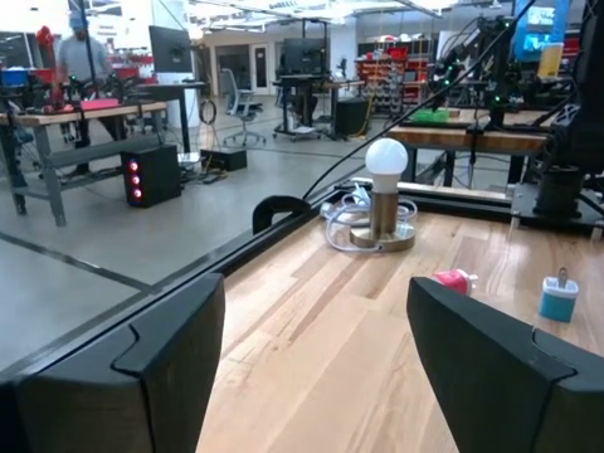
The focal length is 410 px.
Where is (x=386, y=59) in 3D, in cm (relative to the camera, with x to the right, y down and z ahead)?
(89.4, -176.7, 437.9)

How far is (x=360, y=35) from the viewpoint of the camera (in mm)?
4551

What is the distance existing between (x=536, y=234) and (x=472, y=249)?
0.126 metres

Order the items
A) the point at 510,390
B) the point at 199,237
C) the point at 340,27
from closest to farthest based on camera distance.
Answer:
the point at 510,390
the point at 199,237
the point at 340,27

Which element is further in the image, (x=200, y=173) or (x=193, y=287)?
(x=200, y=173)

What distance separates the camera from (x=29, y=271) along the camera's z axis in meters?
2.157

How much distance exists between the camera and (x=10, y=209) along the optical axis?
10.425 ft

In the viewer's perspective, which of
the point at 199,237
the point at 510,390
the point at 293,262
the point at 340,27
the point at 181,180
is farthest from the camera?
the point at 340,27

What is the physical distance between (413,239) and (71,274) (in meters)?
2.082

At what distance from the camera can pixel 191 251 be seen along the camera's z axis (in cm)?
238.8

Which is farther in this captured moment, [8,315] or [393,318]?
[8,315]

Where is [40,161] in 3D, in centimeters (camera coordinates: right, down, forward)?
(-175.6, -43.6, 263.4)

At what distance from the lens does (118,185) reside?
377.3cm

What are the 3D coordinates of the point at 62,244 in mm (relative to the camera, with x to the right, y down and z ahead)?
(-1518, 115, 2486)

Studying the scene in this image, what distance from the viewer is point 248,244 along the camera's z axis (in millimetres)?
587

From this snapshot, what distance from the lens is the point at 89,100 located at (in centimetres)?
274.6

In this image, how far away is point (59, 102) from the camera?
2.537m

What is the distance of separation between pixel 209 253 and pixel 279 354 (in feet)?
6.751

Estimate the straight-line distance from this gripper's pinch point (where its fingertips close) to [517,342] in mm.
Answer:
50

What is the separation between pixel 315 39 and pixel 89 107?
2.848 m

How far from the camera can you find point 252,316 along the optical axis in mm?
440

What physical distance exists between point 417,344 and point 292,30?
534.0cm

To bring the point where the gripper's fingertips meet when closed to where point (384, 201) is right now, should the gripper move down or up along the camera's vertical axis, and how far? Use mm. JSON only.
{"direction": "up", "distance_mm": 55}

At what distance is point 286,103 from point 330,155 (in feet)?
2.706

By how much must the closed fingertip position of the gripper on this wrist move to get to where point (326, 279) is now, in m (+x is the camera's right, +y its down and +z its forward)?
(0.026, 0.047, 0.406)

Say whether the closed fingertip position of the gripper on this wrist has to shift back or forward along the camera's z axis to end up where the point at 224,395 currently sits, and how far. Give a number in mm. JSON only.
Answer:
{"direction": "forward", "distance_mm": 220}

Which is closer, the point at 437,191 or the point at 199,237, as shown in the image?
the point at 437,191
